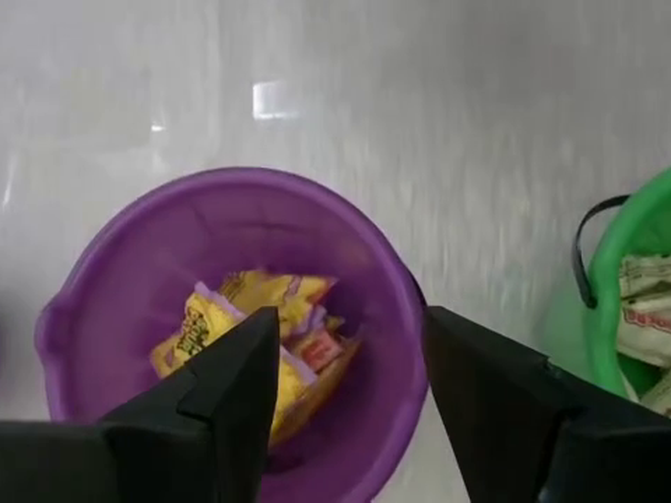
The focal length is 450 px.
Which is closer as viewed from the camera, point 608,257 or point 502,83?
point 608,257

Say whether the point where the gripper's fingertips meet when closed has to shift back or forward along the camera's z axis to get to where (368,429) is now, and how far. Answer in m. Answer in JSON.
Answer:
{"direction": "forward", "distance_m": 0.099}

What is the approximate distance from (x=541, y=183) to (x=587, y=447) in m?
0.324

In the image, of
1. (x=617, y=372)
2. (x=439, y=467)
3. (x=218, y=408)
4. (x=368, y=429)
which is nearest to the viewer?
(x=218, y=408)

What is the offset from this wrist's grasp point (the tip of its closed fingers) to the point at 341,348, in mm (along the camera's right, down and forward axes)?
(-1, 34, 145)

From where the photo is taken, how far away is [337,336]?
273 millimetres

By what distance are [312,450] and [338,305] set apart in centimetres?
8.3

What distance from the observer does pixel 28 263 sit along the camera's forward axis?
33.9 cm

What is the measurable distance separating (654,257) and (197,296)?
271mm

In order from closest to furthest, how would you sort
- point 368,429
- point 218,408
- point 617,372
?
1. point 218,408
2. point 617,372
3. point 368,429

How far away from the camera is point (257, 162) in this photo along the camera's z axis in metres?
0.355

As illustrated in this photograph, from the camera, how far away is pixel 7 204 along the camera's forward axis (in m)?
0.350

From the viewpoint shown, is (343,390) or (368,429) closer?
(368,429)

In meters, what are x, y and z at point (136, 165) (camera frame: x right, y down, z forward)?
(-0.161, -0.069, 0.356)

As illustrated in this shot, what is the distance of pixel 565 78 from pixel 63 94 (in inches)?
16.20

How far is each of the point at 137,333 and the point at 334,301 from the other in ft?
0.370

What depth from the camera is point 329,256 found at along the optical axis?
0.251 meters

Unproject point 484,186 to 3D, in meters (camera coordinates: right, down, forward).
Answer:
(0.110, -0.048, 0.345)

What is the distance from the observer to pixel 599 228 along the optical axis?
0.335 meters

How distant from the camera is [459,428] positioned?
0.087 m

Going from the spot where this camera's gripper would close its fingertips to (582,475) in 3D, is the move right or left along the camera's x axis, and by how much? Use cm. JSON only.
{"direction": "right", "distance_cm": 2.5}

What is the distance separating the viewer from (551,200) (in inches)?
13.42

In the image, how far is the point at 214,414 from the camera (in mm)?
60

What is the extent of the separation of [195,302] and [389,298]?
9.5 centimetres

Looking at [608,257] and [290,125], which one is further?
[290,125]

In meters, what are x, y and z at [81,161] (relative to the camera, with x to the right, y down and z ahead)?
(-0.208, -0.074, 0.358)

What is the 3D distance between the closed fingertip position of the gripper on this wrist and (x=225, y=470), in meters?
0.050
